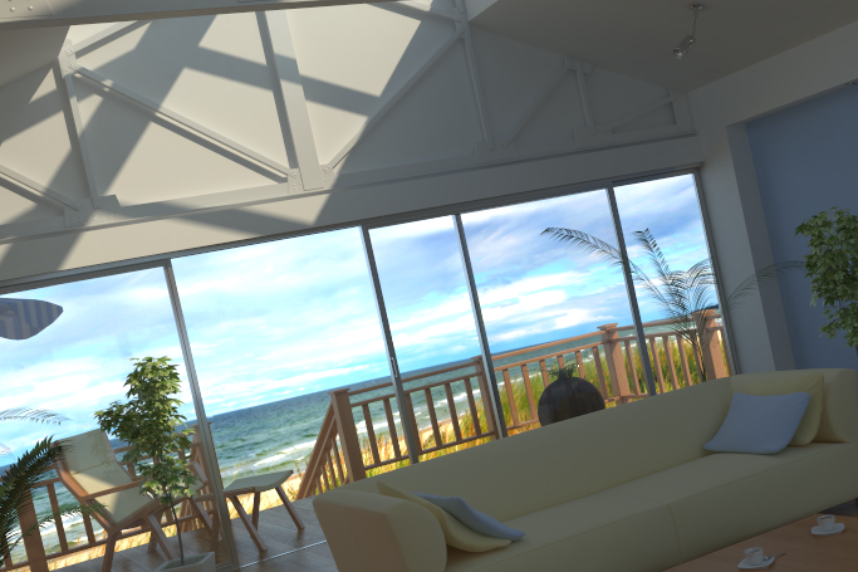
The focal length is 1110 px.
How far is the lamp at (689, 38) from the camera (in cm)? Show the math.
Edge pixels: (700, 3), (678, 59)
Real size ≈ 39.1 cm
Size in the image = sqrt((700 - 678)^2 + (59 - 3)^2) = 60 px
Distance = focal length * real size / size in the image = 1110 * 39.1 / 60 = 723.4 cm
